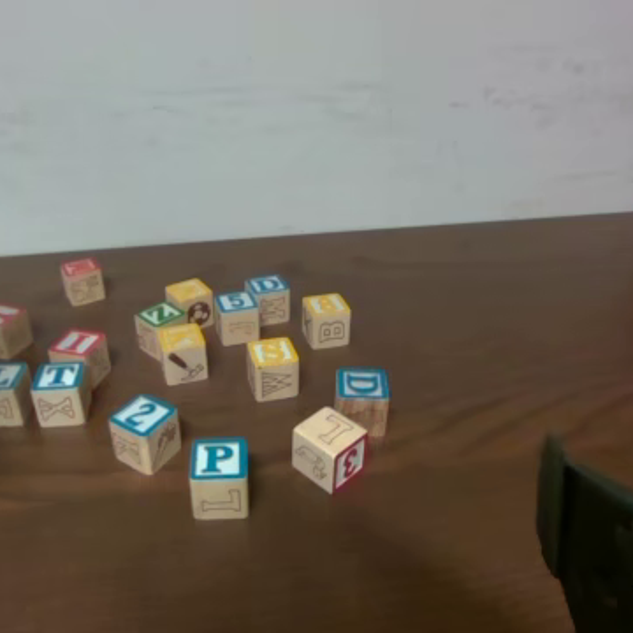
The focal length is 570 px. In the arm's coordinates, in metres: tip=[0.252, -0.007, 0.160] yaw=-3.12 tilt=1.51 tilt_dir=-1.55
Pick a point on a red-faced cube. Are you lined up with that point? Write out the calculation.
Red-faced cube: at (81, 345)
Going straight down, the gripper lands: below the picture
Offset right in the picture: about -0.123 m
Offset up in the picture: about 0.272 m
Picture right, in the arm's axes = (cos(yaw), sin(yaw)) = (cos(-3.12), sin(-3.12)) = (-1.000, -0.022)
Picture up, in the arm's axes = (-sin(yaw), cos(yaw)) = (0.022, -1.000)
Move = offset right * picture right + offset up * picture up = -0.123 * (-1.000, -0.022) + 0.272 * (0.022, -1.000) = (0.129, -0.269) m
Goal = tip + move = (0.252, -0.007) + (0.129, -0.269) = (0.381, -0.276) m
Length of the move = sqrt(0.129^2 + (-0.269)^2) = 0.298 m
Lined up (within 0.02 m)? 0.298 >= 0.02, so no
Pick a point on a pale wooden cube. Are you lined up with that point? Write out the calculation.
Pale wooden cube: at (331, 438)
Going straight down, the gripper lands: below the picture
Offset right in the picture: about 0.038 m
Offset up in the picture: about 0.174 m
Picture right, in the arm's axes = (cos(yaw), sin(yaw)) = (cos(-3.12), sin(-3.12)) = (-1.000, -0.022)
Picture up, in the arm's axes = (-sin(yaw), cos(yaw)) = (0.022, -1.000)
Move = offset right * picture right + offset up * picture up = 0.038 * (-1.000, -0.022) + 0.174 * (0.022, -1.000) = (-0.034, -0.175) m
Goal = tip + move = (0.252, -0.007) + (-0.034, -0.175) = (0.218, -0.182) m
Length of the move = sqrt((-0.034)^2 + (-0.175)^2) = 0.178 m
Lined up (within 0.02 m)? 0.178 >= 0.02, so no
